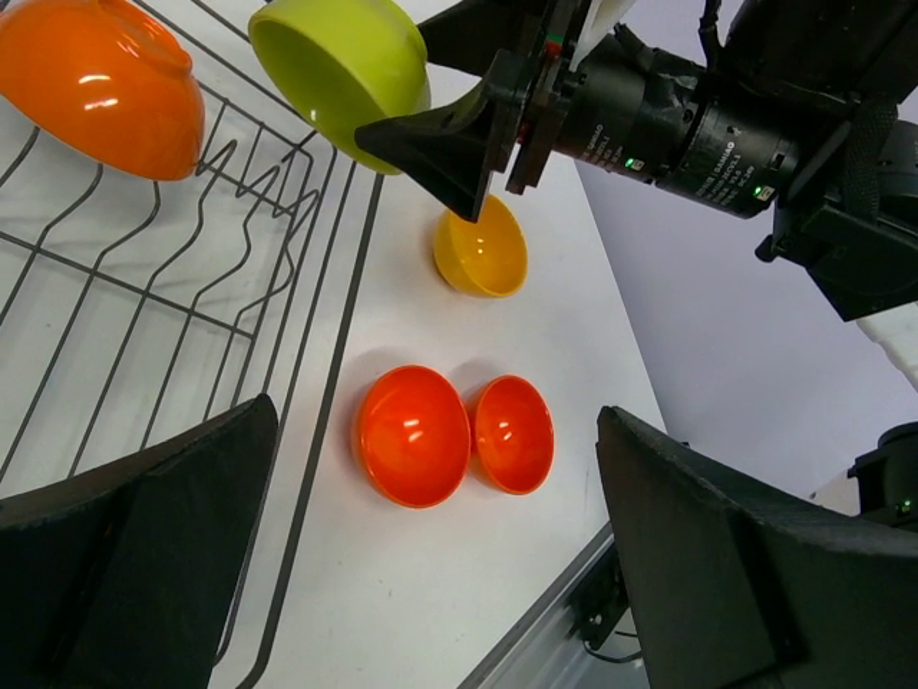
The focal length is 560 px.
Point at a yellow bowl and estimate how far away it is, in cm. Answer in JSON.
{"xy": [482, 259], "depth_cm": 60.6}
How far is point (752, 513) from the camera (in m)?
0.077
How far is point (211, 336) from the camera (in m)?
0.402
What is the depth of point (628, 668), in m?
0.663
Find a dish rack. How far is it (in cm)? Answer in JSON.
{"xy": [161, 305], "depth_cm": 38.3}
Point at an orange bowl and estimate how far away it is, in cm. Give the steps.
Pixel: (412, 422)
Edge pixels: (413, 366), (413, 507)
Span in pixels = 507 − 366 = 141 px
Real span ≈ 11.3 cm
Distance = focal length × real span ÷ span in pixels = 560 × 11.3 ÷ 141 = 44.9 cm
